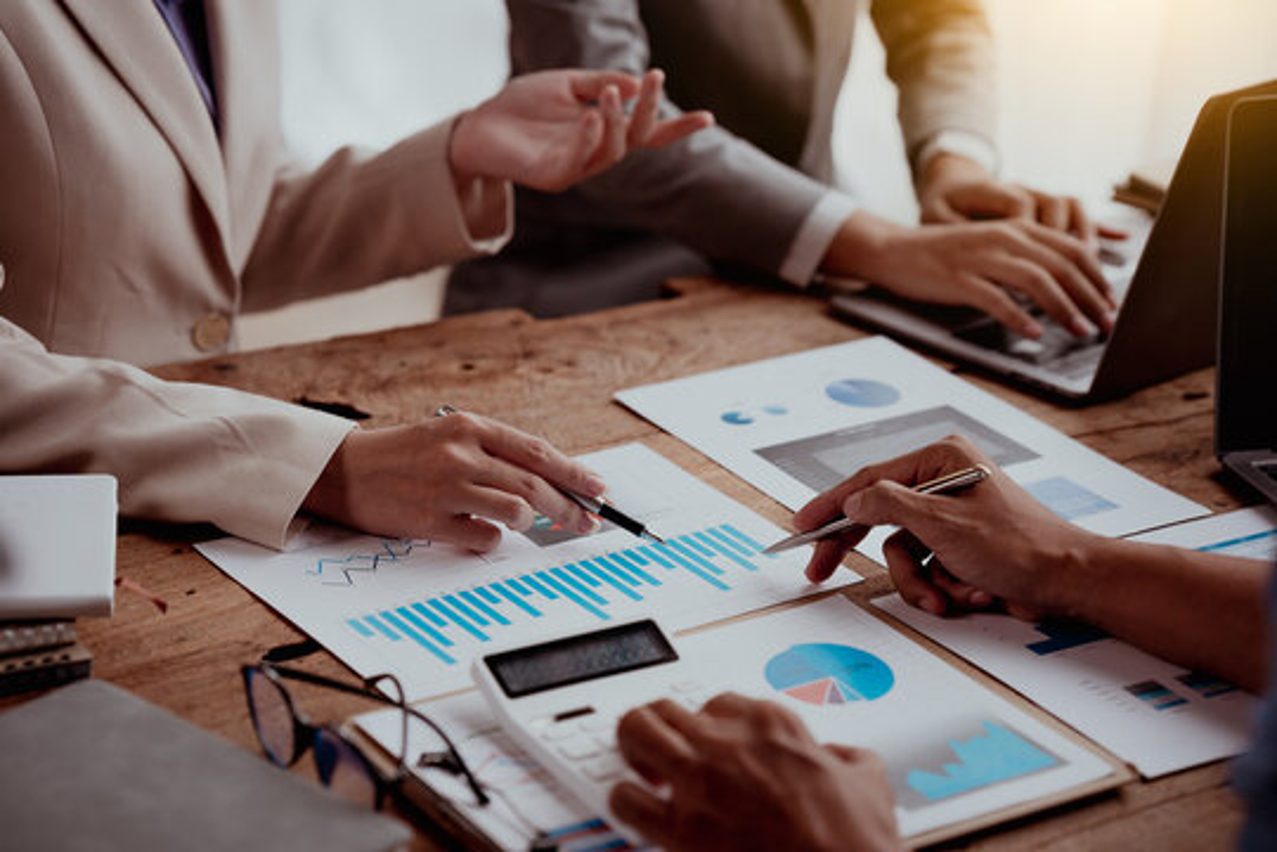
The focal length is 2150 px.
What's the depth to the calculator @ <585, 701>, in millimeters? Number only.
1020
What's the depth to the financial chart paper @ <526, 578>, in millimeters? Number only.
1172
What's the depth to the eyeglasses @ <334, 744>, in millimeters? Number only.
957
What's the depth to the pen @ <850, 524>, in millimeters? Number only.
1191
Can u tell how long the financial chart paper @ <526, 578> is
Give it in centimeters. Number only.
33.6
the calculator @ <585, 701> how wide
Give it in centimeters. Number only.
10.2
